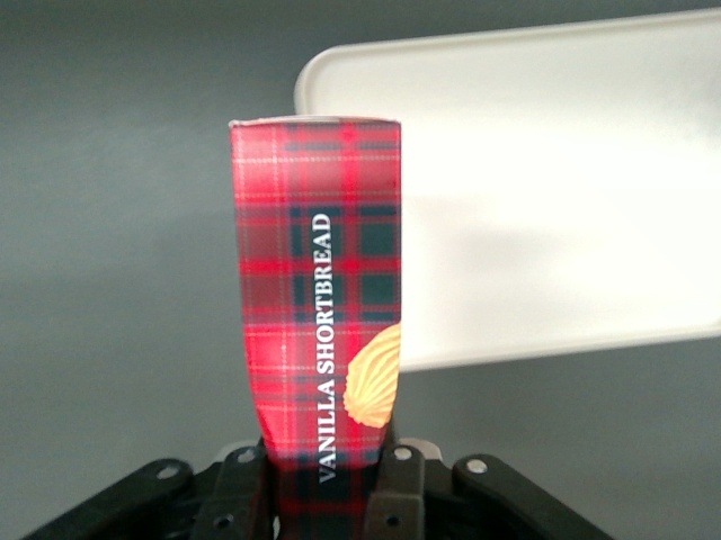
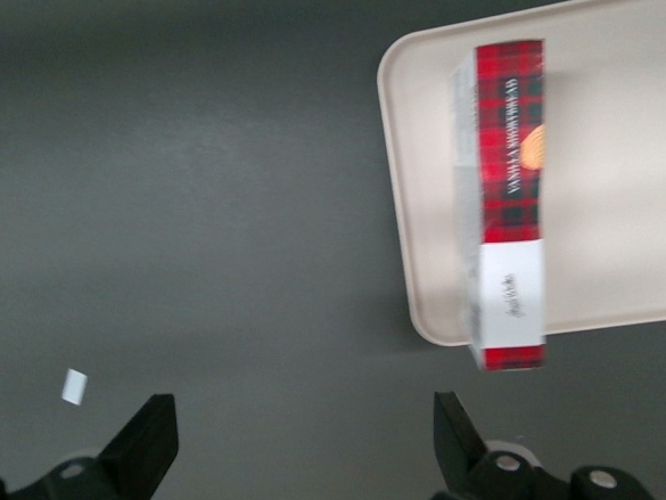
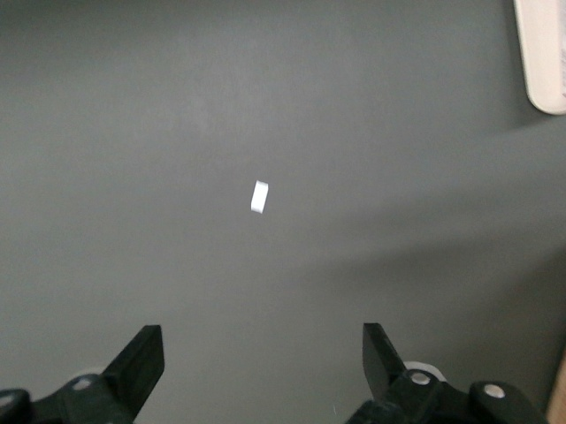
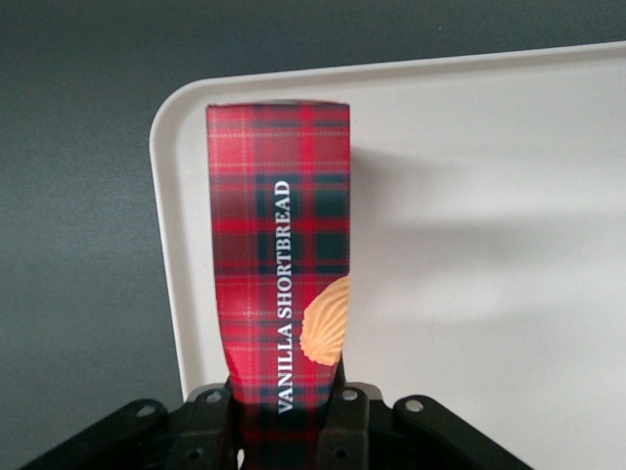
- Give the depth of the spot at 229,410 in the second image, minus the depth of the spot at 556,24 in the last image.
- 0.235 m.
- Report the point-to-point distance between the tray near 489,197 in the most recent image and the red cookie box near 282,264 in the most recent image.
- 0.151 m.
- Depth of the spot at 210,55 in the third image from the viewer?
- 0.441 m.
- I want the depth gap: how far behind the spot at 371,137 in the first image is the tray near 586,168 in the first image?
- 0.262 m.
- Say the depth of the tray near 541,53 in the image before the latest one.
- 0.400 m.
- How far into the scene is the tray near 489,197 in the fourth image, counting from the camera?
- 0.213 m.
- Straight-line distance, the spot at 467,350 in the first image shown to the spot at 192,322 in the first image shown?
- 0.245 m.
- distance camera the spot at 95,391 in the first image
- 0.394 m.
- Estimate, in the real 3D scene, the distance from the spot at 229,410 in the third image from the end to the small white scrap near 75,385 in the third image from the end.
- 0.164 m.
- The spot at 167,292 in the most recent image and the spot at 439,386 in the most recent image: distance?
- 0.168 m.
